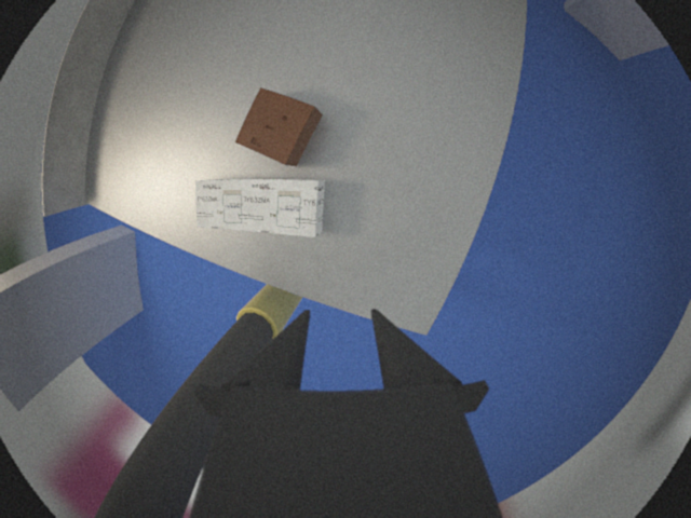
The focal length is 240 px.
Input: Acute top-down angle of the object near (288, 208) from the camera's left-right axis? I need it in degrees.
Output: ~4 deg
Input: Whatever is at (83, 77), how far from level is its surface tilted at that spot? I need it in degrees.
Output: ~90 deg
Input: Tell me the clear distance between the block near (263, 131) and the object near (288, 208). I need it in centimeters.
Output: ~1.9 cm
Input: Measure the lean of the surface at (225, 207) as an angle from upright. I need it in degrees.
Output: ~90 deg
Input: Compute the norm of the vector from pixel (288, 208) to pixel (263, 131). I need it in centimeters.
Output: ~11.5 cm
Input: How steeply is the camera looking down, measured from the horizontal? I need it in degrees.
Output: ~70 deg
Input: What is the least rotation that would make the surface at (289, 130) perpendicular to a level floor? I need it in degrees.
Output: ~90 deg
